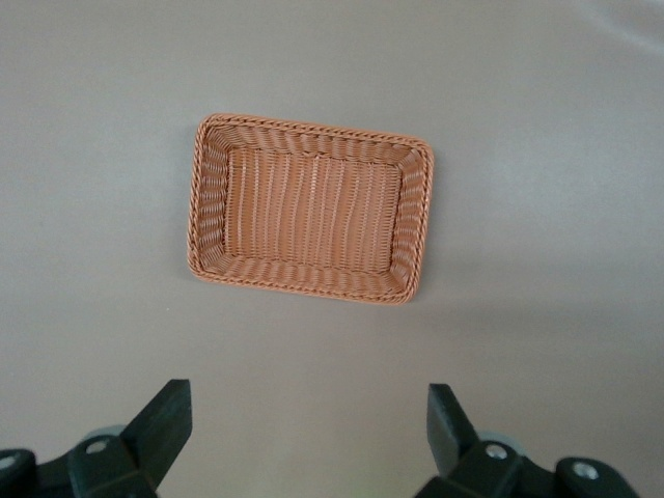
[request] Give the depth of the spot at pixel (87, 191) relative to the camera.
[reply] 64.3 centimeters.
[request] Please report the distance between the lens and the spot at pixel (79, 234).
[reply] 65.1 centimeters.
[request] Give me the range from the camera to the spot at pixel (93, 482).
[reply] 8.6 centimeters.
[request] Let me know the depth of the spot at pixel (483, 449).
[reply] 10.6 centimeters.
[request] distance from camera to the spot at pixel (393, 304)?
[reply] 65.5 centimeters.
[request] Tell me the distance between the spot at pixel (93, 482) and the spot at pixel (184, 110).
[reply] 63.4 centimeters.
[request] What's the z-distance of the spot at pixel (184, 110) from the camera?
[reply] 62.7 centimeters.
